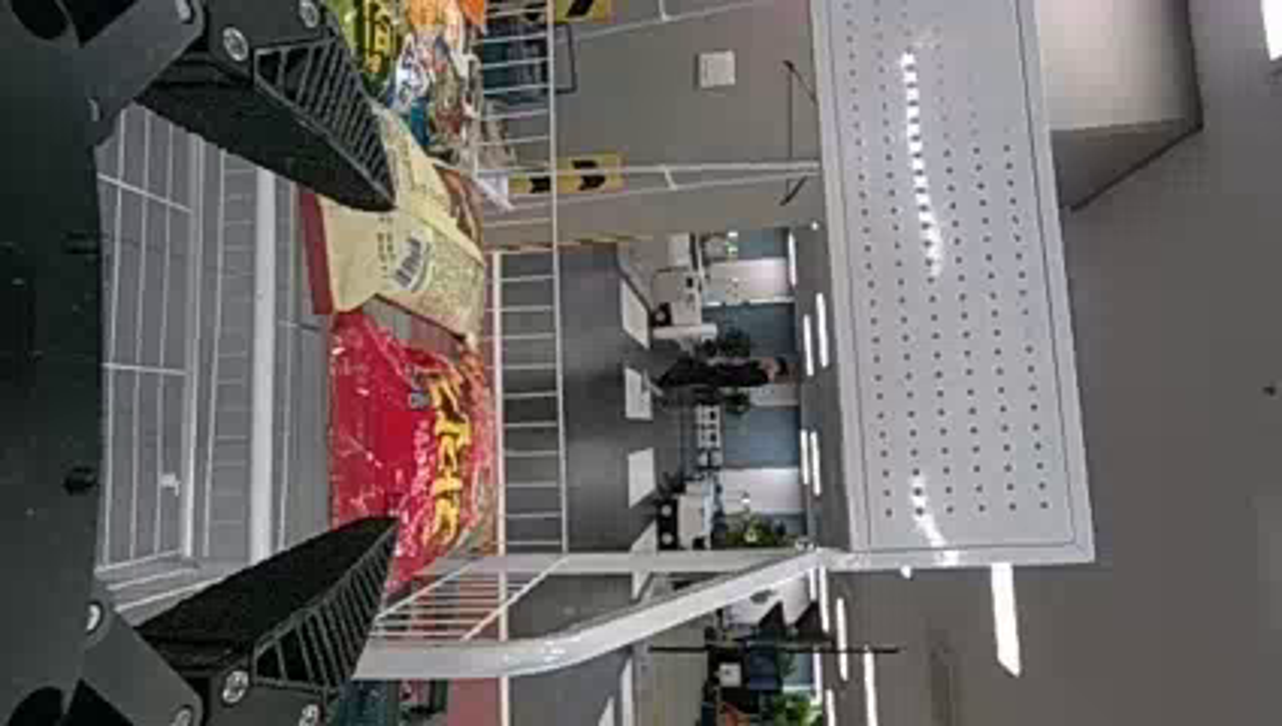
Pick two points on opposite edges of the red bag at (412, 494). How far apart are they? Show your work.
True size ≈ 14.2 cm
Endpoints: (412, 349), (412, 576)
Size in pixels = 576 - 349 = 227 px
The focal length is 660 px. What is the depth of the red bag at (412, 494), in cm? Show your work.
Distance = focal length · true size / size in pixels = 660 · 14.2 / 227 = 41.3 cm
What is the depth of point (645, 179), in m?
2.302
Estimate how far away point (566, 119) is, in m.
2.359
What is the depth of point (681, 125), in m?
2.291
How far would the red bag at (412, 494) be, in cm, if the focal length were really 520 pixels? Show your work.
Distance = focal length · true size / size in pixels = 520 · 14.2 / 227 = 32.5 cm
